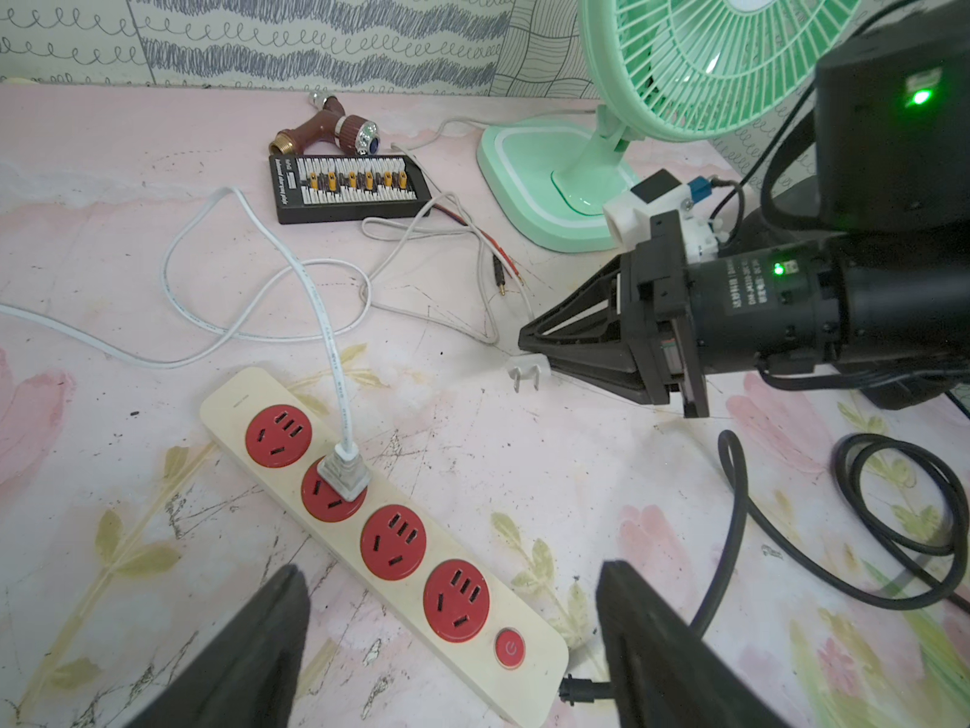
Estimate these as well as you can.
From the camera's view, if a tape measure were pulled out from the gripper to reach the white plug, which way would it extend, left or right?
Answer: left
In a horizontally mirrored copy of this shot, the white plug sits on which side of the cream power strip, right or left?
Answer: right
